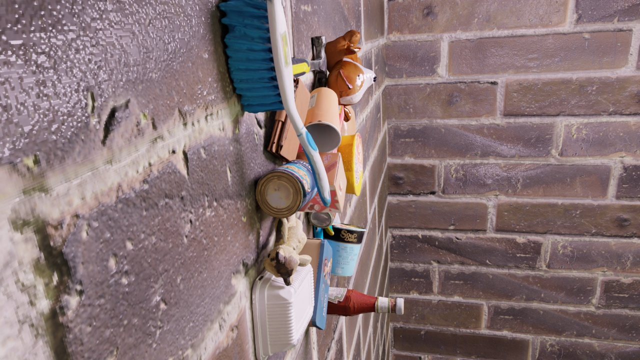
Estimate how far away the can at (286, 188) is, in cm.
72.8
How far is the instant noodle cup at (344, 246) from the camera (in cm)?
112.2
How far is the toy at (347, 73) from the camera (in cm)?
107.3
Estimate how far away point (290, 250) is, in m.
0.71
